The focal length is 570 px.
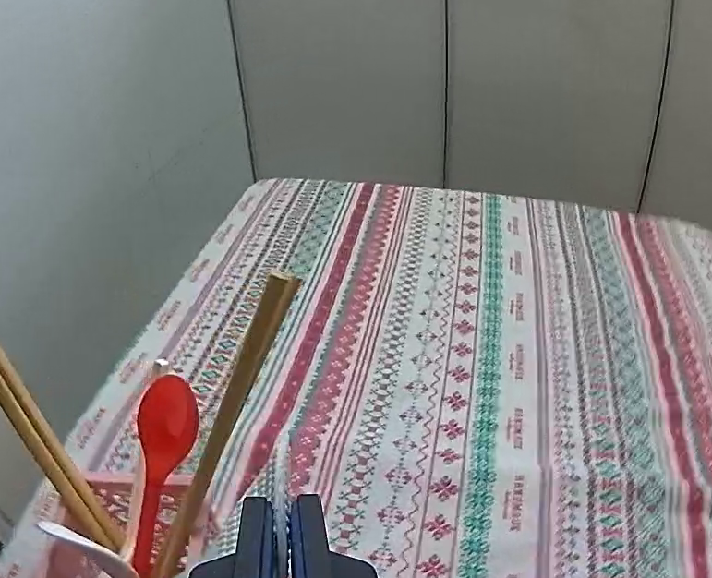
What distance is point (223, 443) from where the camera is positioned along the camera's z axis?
0.21 m

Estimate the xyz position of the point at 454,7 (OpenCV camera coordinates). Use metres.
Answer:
(0.185, -0.500, 0.914)

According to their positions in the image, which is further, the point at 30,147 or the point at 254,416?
the point at 30,147

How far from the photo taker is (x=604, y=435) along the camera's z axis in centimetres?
39.4

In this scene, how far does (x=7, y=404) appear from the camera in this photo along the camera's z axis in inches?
8.79

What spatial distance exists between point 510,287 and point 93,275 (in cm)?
52.3

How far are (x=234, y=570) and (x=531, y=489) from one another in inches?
12.19

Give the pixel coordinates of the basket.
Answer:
[86,573]

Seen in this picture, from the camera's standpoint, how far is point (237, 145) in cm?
111.9

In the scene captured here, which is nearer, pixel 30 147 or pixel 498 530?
pixel 498 530

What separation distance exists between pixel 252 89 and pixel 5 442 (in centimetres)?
88.3

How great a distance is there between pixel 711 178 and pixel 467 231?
0.71m

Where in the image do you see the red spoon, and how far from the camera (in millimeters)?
[162,447], 225 millimeters

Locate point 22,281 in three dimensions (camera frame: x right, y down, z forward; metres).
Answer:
(-0.374, -0.019, 0.567)

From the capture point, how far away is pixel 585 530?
328mm

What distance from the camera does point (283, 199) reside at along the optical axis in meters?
0.68

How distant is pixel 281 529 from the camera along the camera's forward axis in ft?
0.36

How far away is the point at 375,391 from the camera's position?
0.43 meters

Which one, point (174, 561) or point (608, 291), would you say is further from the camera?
point (608, 291)
